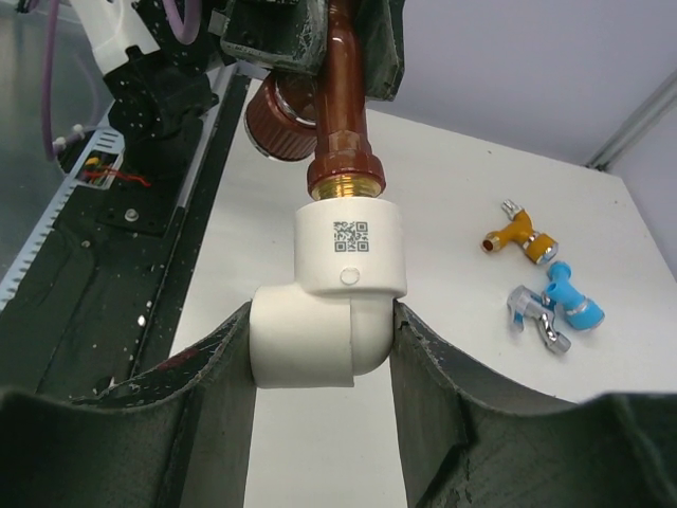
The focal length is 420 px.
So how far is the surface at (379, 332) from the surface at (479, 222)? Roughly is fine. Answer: Approximately 510mm.
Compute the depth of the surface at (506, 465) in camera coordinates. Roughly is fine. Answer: Close to 54mm.
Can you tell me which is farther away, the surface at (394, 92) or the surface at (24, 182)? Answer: The surface at (24, 182) is the farther one.
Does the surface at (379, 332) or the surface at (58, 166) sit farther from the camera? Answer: The surface at (58, 166), by depth.
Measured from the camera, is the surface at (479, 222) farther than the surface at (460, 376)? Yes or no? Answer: Yes.
